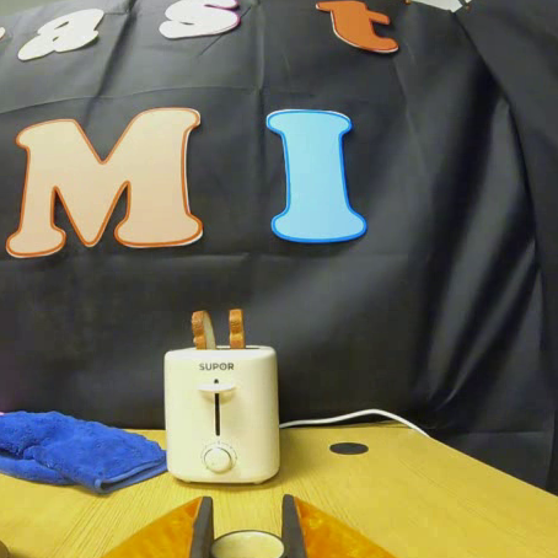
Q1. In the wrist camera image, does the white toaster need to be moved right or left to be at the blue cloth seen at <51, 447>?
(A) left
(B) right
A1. A

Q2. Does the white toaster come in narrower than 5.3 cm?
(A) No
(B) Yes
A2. A

